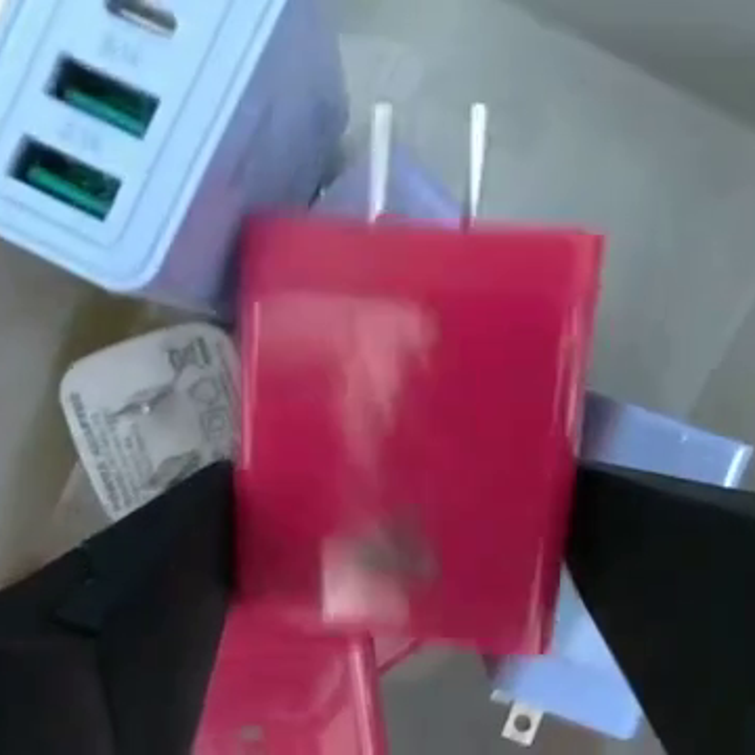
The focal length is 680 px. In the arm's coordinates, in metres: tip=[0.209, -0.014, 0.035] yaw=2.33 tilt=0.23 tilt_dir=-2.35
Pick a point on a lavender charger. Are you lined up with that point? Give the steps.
Lavender charger: at (143, 147)
Going straight down, the gripper lands at: (405, 492)
Offset right in the image: about -0.031 m
Offset up in the image: about 0.049 m
Image right, in the arm's axes = (cos(yaw), sin(yaw)) = (cos(2.33), sin(2.33)) = (-0.688, 0.725)
Image up, in the arm's axes = (-sin(yaw), cos(yaw)) = (-0.725, -0.688)
Move = offset right * image right + offset up * image up = -0.031 * (-0.688, 0.725) + 0.049 * (-0.725, -0.688) = (-0.014, -0.056) m
Target = tip + move = (0.209, -0.014) + (-0.014, -0.056) = (0.195, -0.070) m
Distance to move = sqrt((-0.014)^2 + (-0.056)^2) = 0.058 m
Lined up (within 0.02 m)? 0.058 >= 0.02, so no
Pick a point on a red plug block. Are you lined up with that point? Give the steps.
Red plug block: at (405, 399)
Going straight down, the gripper lands at: (405, 492)
Offset right in the image: about -0.001 m
Offset up in the image: about 0.019 m
Image right, in the arm's axes = (cos(yaw), sin(yaw)) = (cos(2.33), sin(2.33)) = (-0.688, 0.725)
Image up, in the arm's axes = (-sin(yaw), cos(yaw)) = (-0.725, -0.688)
Move = offset right * image right + offset up * image up = -0.001 * (-0.688, 0.725) + 0.019 * (-0.725, -0.688) = (-0.013, -0.014) m
Target = tip + move = (0.209, -0.014) + (-0.013, -0.014) = (0.196, -0.028) m
Distance to move = sqrt((-0.013)^2 + (-0.014)^2) = 0.019 m
Lined up (within 0.02 m)? 0.019 < 0.02, so yes
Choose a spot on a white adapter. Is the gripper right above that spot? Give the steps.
White adapter: at (149, 428)
Going straight down, the gripper lands at: (405, 492)
Offset right in the image: about -0.042 m
Offset up in the image: about 0.010 m
Image right, in the arm's axes = (cos(yaw), sin(yaw)) = (cos(2.33), sin(2.33)) = (-0.688, 0.725)
Image up, in the arm's axes = (-sin(yaw), cos(yaw)) = (-0.725, -0.688)
Move = offset right * image right + offset up * image up = -0.042 * (-0.688, 0.725) + 0.010 * (-0.725, -0.688) = (0.022, -0.037) m
Target = tip + move = (0.209, -0.014) + (0.022, -0.037) = (0.231, -0.051) m
Distance to move = sqrt(0.022^2 + (-0.037)^2) = 0.043 m
Lined up (within 0.02 m)? 0.043 >= 0.02, so no
